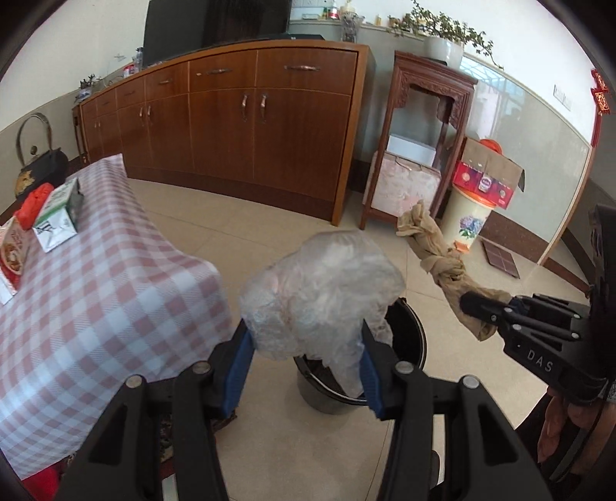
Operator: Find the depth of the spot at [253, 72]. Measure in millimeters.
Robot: around 685 mm
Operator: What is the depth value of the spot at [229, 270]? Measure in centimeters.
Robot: around 77 cm
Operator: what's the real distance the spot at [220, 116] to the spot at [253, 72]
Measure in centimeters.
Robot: around 26 cm
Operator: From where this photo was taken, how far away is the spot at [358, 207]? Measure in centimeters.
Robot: around 116 cm
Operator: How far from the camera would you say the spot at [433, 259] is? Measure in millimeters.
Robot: around 189 mm
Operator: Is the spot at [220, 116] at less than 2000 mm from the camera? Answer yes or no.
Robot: yes
